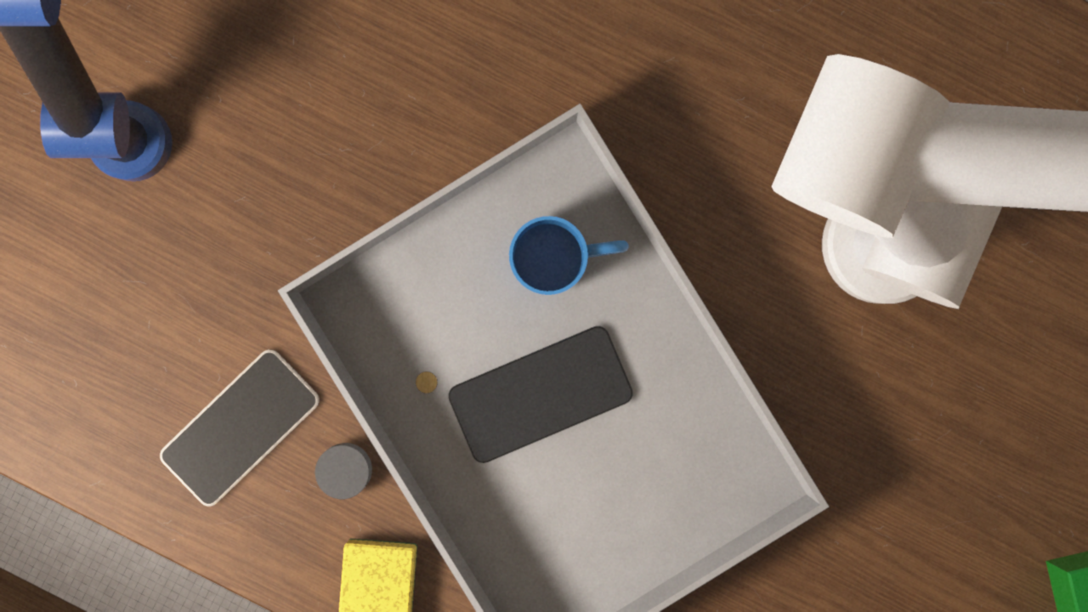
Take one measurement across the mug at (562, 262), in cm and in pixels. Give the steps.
Actual span ≈ 6.2 cm
Edges: (552, 294), (575, 228)
Span in pixels = √((575 - 552)² + (294 - 228)²) = 70 px
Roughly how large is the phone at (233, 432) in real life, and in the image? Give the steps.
Actual span ≈ 14.1 cm
Edges: (182, 483), (296, 372)
Span in pixels = √((296 - 182)² + (483 - 372)²) = 159 px
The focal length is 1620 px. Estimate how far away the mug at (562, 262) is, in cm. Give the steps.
Distance from the camera = focal length · actual span / span in pixels = 1620 · 6.2 / 70 = 143.5 cm
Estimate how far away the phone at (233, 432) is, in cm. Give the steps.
Distance from the camera = focal length · actual span / span in pixels = 1620 · 14.1 / 159 = 143.7 cm
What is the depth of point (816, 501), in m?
1.38
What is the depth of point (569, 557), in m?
1.44
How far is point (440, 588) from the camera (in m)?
1.44
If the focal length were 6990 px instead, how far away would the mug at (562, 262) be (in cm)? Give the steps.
Distance from the camera = focal length · actual span / span in pixels = 6990 · 6.2 / 70 = 619.1 cm
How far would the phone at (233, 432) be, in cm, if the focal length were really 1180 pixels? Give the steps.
Distance from the camera = focal length · actual span / span in pixels = 1180 · 14.1 / 159 = 104.6 cm
